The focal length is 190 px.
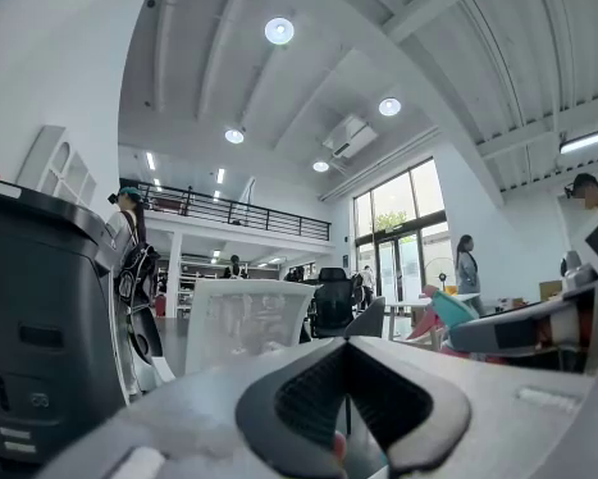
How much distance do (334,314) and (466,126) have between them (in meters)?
2.57

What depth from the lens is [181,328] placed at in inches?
133.80

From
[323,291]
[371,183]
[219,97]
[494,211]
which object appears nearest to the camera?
[323,291]

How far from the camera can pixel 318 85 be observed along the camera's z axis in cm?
371.0

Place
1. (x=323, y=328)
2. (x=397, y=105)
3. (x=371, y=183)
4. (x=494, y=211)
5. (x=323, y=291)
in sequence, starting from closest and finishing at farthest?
1. (x=323, y=328)
2. (x=323, y=291)
3. (x=494, y=211)
4. (x=397, y=105)
5. (x=371, y=183)

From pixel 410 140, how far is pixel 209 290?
4.84 meters

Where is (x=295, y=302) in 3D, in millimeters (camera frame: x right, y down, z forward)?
(-18, 230, 691)

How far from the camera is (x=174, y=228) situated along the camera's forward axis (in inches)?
181.71

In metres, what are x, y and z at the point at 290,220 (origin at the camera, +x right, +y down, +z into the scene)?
(-0.286, -0.577, 6.056)

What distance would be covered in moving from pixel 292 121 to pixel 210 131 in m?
2.31

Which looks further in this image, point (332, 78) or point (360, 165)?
point (360, 165)

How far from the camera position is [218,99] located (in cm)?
427.0

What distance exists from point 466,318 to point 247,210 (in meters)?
5.79

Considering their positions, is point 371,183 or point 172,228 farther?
point 371,183

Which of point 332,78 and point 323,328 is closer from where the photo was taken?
point 323,328

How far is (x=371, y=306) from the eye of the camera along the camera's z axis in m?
0.94

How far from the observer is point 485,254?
99.79 inches

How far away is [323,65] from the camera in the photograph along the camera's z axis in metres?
3.24

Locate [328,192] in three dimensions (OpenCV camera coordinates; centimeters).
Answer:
(93.6, -153.9, 616.9)

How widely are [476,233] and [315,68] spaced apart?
4781 millimetres

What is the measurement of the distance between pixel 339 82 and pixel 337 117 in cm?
97.7

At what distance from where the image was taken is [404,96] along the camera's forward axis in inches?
131.63

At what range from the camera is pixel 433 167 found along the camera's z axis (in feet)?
12.48
